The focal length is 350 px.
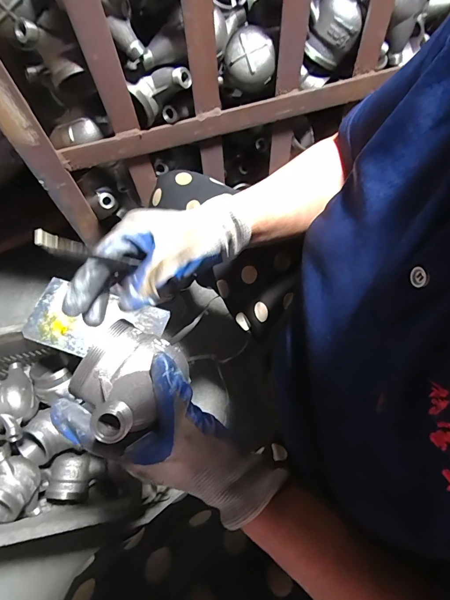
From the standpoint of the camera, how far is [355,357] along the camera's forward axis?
233mm

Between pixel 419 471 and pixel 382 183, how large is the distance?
0.184m

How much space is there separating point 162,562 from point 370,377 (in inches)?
10.74

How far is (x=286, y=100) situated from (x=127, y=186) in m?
0.319

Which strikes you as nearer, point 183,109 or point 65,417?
point 65,417

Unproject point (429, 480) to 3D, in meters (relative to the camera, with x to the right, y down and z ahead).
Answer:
(0.100, 0.089, 0.172)

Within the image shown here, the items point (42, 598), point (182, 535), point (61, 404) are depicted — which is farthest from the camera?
point (42, 598)

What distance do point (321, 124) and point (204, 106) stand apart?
0.262m

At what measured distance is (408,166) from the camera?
0.229m

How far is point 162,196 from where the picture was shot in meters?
0.525

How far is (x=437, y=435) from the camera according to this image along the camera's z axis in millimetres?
171

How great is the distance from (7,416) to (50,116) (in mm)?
545

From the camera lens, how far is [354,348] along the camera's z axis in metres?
0.236

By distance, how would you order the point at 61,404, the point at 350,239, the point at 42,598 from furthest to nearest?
the point at 42,598, the point at 61,404, the point at 350,239

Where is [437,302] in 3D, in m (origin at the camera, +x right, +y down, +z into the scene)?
(0.109, 0.001, 0.180)

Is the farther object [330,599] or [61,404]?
[61,404]

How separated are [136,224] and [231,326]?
0.585m

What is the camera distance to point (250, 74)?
51.7 cm

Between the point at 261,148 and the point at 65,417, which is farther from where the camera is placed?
the point at 261,148

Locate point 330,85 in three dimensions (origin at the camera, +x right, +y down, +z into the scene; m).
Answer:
(0.172, -0.349, 0.570)

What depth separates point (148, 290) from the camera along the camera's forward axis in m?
0.289

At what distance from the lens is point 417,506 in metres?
0.186

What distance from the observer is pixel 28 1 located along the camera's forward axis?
45.4 centimetres
